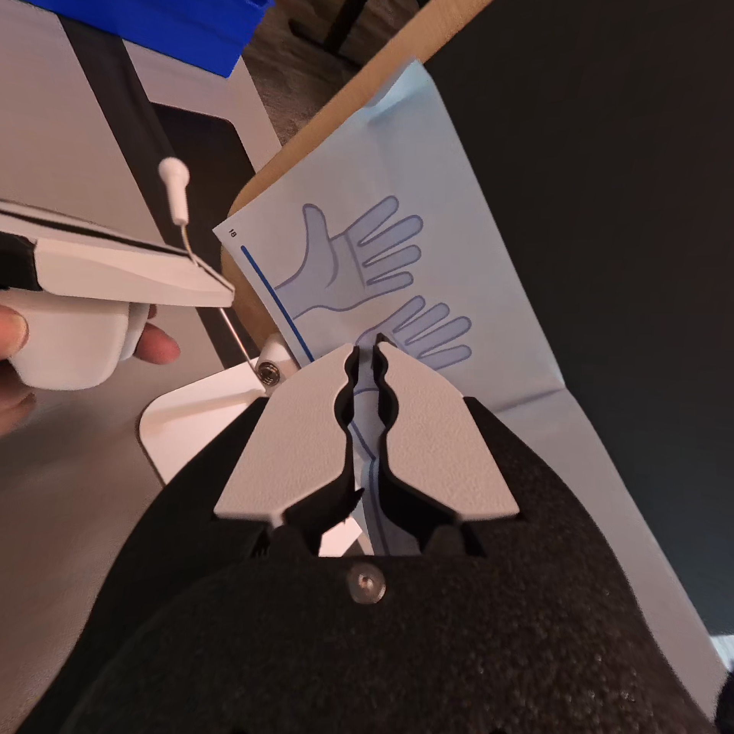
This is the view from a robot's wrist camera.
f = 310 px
(1) The wooden board at pixel <248, 309> and the instruction sheet at pixel <397, 246>: which one is nearer to the camera? Answer in JSON.
Solution: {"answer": "instruction sheet"}
(2) distance camera pixel <685, 255>
Give it in centimetres. Answer in JSON.
Solution: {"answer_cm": 10.5}
(3) From this vantage point, how far off is pixel <443, 504> (centimetres)? Answer in JSON.
Solution: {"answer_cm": 6.5}
(4) camera to the smooth white table at pixel <59, 119> distance pls
Give it in centimetres. Answer in JSON.
Solution: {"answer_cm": 26.1}
(5) Which is nearest the camera out of pixel <614, 10> and pixel <631, 566>? Answer in JSON.
Solution: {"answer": "pixel <614, 10>"}
(6) Pixel <112, 51> or pixel <425, 296>: which one is nearer the camera? Answer in JSON.
Solution: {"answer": "pixel <425, 296>"}
(7) Depth of pixel <411, 34> from the viewer (centimetres)? Answer in JSON.
Solution: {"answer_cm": 10.5}
